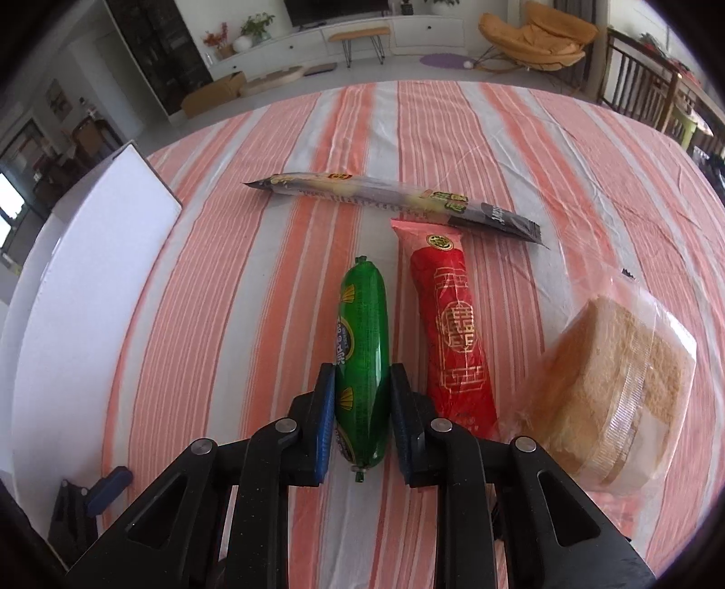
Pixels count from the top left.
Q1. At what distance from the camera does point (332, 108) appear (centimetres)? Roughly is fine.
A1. 28 cm

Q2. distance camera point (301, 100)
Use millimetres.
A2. 311 mm

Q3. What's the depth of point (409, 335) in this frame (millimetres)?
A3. 142 mm

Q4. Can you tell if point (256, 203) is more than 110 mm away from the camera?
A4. yes

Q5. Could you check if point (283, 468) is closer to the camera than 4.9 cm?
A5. no

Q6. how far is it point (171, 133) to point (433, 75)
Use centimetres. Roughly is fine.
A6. 244 cm

